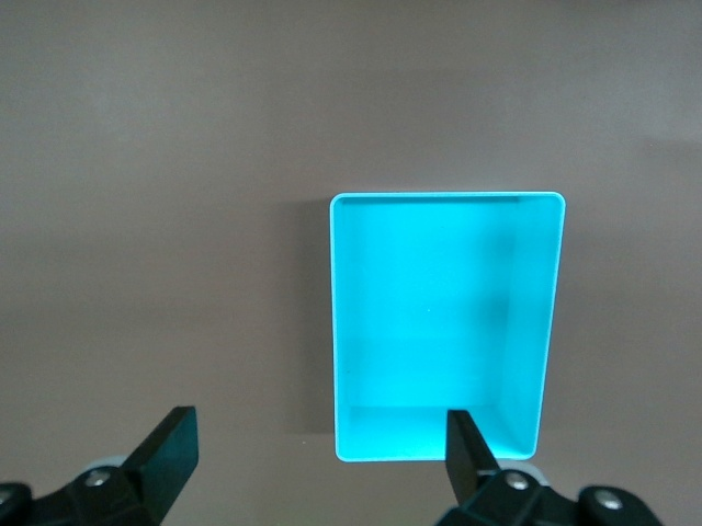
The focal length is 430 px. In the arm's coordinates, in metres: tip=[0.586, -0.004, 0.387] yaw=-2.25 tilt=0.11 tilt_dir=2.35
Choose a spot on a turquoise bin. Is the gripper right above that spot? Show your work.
Turquoise bin: pixel (444, 276)
Where the gripper would land: (345, 244)
Error right in the picture ≈ 0.128 m
Error up in the picture ≈ -0.046 m
Picture right, in the arm's axes = (cos(yaw), sin(yaw)) = (cos(-2.25), sin(-2.25)) = (-0.628, -0.778)
Picture up, in the arm's axes = (-sin(yaw), cos(yaw)) = (0.778, -0.628)
Move = error right × picture right + error up × picture up = 0.128 × (-0.628, -0.778) + (-0.046) × (0.778, -0.628) = (-0.116, -0.071) m
Target = tip + move = (0.586, -0.004) + (-0.116, -0.071) = (0.470, -0.075) m
Distance to move = √((-0.116)² + (-0.071)²) = 0.136 m
Lined up (within 0.02 m)? 0.136 ≥ 0.02, so no
